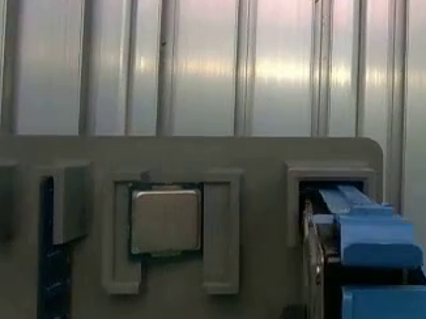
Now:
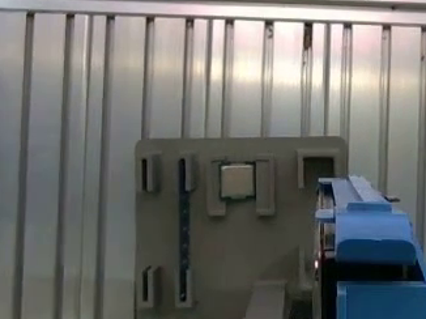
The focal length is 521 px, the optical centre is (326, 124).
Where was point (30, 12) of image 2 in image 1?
out of view
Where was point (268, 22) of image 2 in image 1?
out of view
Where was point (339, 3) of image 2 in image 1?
out of view
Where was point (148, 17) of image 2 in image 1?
out of view
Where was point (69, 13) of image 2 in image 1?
out of view
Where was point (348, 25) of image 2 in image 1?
out of view
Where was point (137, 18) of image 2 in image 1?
out of view
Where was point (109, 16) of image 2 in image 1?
out of view
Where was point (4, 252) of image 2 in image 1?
out of view
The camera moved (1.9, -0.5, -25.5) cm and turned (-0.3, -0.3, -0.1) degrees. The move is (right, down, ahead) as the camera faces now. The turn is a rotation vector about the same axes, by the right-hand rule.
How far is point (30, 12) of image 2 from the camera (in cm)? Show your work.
Match in image 1: out of view, so can't triangulate
Depth by eye ≈ 52.0 cm
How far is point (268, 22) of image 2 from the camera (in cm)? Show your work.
Match in image 1: out of view, so can't triangulate
Depth by eye ≈ 53.2 cm
